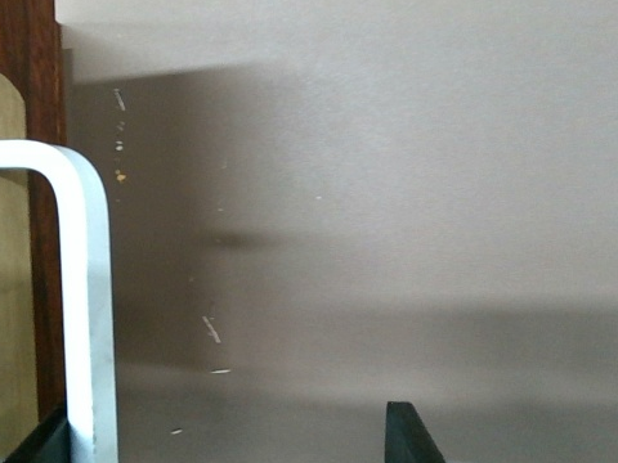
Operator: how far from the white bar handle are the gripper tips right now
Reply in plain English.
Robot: Distance from the claw tips to the white bar handle is estimated at 0.091 m.
